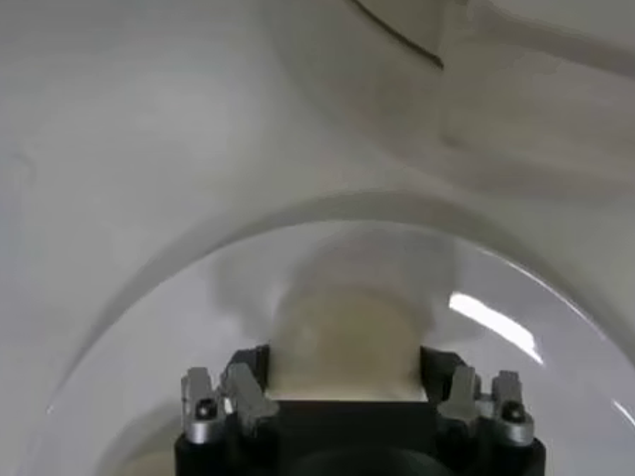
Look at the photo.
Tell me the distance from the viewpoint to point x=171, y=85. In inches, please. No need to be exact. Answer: 10 inches
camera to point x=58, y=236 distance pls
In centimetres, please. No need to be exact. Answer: 25 centimetres
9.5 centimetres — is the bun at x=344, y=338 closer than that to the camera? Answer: No
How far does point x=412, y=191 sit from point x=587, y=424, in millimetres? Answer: 147 millimetres
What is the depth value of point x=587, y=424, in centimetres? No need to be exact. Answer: 23 centimetres
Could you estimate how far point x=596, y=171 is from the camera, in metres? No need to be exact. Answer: 0.26 metres
